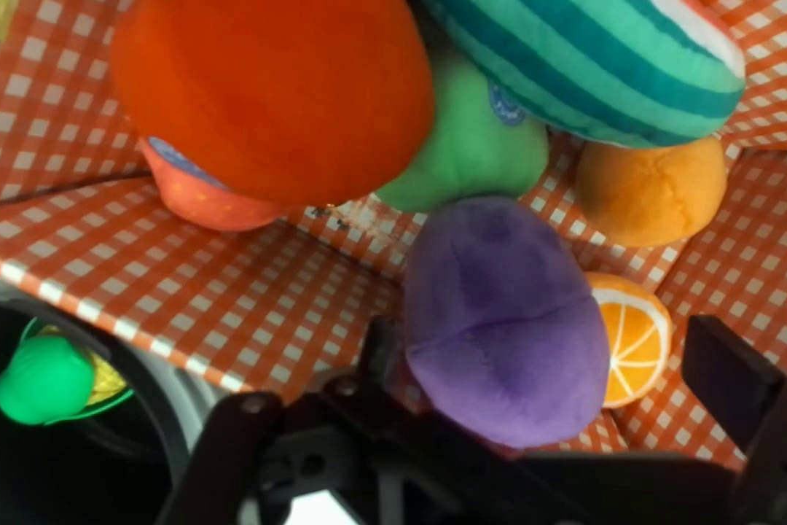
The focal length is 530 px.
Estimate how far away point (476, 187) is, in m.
0.18
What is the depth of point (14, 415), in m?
0.20
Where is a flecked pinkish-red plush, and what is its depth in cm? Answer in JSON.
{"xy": [203, 201], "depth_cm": 17.9}
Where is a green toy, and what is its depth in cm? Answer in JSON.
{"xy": [43, 378], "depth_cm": 19.6}
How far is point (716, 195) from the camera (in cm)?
20.4
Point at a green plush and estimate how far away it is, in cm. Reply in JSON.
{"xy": [469, 138], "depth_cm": 17.0}
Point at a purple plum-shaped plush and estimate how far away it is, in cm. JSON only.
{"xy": [506, 313], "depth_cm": 14.3}
